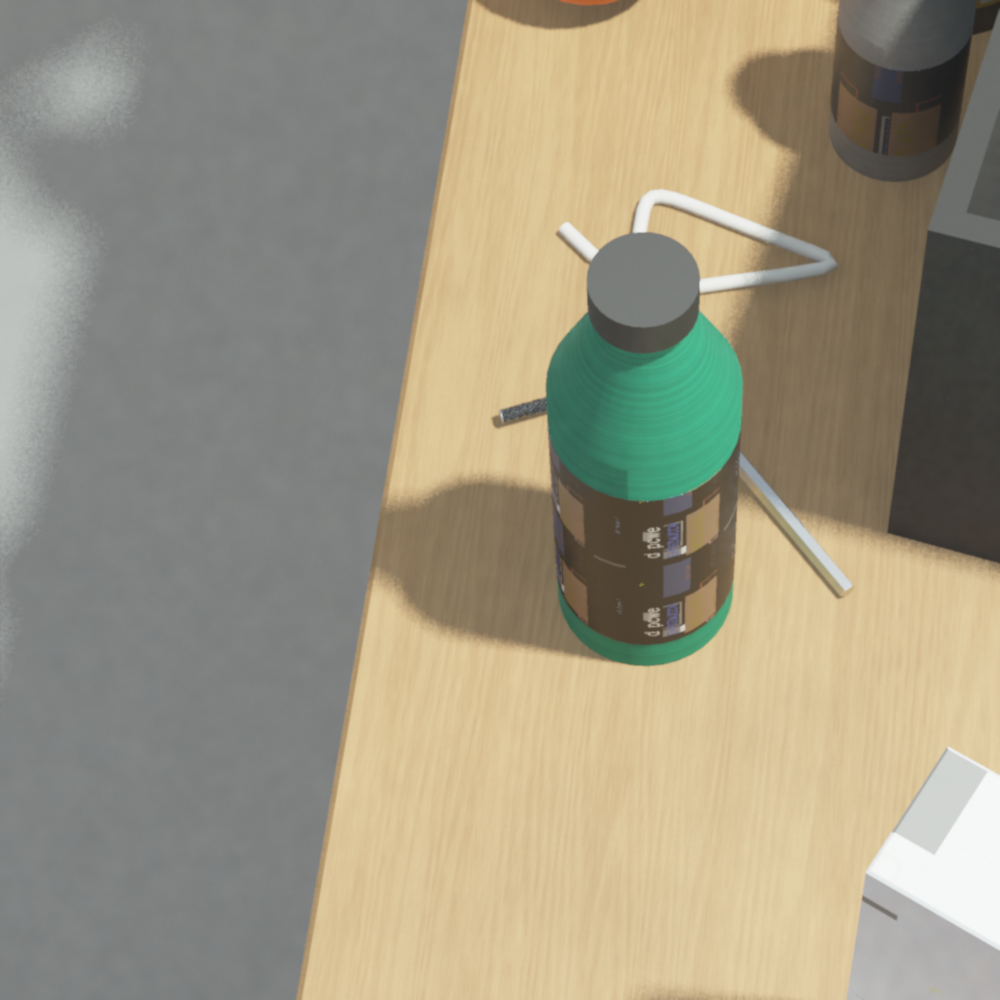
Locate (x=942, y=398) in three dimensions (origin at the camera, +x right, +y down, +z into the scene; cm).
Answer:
(12.8, -2.9, 91.1)

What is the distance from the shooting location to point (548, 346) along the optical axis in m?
1.028

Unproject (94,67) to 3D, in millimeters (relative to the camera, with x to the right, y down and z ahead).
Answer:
(-264, -282, 2052)

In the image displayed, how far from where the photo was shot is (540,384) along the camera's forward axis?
1021mm

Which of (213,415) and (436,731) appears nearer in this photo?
(436,731)

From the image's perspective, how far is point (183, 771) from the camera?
71.06 inches

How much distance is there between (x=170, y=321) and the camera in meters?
1.954

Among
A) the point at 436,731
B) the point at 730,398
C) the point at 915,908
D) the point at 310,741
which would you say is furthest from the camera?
the point at 310,741

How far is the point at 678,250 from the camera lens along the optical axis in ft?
2.735

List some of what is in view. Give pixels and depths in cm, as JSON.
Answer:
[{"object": "bottle", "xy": [644, 458], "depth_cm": 86.1}]

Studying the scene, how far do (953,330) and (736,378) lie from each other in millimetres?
63

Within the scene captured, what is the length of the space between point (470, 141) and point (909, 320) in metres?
0.162

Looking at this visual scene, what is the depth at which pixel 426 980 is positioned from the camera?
92.4 cm

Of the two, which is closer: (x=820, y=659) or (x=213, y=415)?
(x=820, y=659)

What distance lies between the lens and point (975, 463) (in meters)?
0.936

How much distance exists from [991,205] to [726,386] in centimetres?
12.0

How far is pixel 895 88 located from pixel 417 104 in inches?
40.97

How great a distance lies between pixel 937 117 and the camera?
3.369 ft
